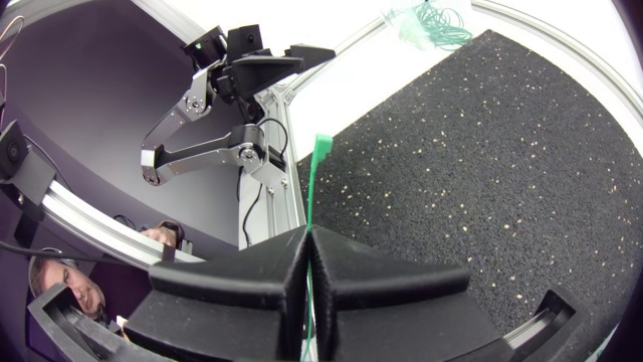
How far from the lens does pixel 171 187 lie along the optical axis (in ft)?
4.271

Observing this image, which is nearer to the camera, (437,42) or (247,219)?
(437,42)

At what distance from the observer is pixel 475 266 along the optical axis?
8.07 inches

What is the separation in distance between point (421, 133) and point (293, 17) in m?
0.568

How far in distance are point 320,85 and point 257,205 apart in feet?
1.360

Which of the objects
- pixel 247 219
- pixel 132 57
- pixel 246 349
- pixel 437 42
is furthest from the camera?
pixel 132 57

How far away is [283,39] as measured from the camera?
676 mm

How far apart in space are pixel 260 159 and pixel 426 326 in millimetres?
442

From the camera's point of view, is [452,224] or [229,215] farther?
[229,215]

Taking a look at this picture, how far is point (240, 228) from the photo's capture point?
581mm

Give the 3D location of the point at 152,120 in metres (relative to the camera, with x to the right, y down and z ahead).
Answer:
(-1.224, -0.379, 1.410)

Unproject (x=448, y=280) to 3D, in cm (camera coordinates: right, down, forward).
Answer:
(2.9, 2.3, 3.8)

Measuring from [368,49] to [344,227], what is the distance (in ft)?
1.816

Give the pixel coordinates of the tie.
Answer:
(322,147)

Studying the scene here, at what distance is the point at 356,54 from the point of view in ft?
2.168

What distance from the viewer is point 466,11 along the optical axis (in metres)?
0.322

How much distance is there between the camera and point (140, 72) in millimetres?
1459

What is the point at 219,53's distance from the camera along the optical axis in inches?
11.32
